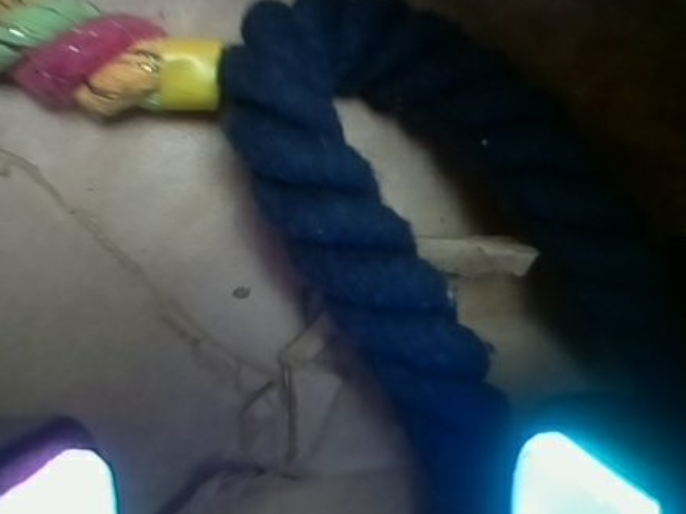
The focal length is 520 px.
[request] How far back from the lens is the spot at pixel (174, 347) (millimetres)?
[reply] 98 mm
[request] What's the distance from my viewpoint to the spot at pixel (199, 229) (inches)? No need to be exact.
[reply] 4 in
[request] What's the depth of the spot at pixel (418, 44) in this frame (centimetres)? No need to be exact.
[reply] 9 cm
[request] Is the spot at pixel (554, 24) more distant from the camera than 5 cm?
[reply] Yes
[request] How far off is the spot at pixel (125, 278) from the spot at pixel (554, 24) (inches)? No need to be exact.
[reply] 4 in
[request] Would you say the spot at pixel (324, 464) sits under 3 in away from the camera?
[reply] No
